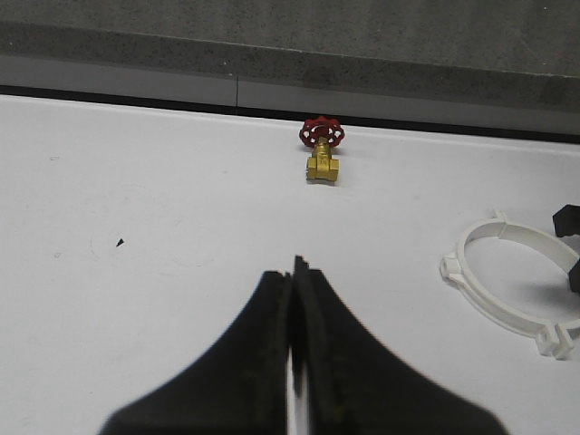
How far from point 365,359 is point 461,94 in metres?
0.53

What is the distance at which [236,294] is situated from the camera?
376 mm

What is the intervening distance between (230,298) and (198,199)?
0.412 feet

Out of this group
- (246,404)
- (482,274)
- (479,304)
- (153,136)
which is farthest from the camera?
(153,136)

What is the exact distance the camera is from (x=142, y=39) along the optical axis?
50.8 cm

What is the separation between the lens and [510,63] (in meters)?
0.53

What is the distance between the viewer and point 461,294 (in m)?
0.40

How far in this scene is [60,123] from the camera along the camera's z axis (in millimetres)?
530

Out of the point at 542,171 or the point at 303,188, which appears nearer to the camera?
the point at 303,188

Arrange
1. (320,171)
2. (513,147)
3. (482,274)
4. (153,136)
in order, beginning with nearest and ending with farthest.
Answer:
(482,274) → (320,171) → (153,136) → (513,147)

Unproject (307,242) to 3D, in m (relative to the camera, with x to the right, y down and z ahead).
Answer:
(0.016, 0.043, 0.427)

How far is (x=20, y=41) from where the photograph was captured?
0.52 meters

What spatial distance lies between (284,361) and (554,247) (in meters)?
0.44

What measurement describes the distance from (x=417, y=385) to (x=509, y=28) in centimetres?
67.1

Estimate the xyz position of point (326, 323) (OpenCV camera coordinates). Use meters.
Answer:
(0.007, 0.026, 0.091)

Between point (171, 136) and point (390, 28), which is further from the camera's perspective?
point (390, 28)

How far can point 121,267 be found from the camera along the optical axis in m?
0.39

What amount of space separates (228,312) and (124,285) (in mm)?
91

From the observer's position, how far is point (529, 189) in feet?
1.69

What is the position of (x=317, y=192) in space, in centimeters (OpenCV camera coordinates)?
(2.9, -0.5, 48.1)

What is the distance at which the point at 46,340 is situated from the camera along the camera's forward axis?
33.2 centimetres

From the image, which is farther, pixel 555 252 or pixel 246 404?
pixel 555 252

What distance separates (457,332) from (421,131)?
0.30m
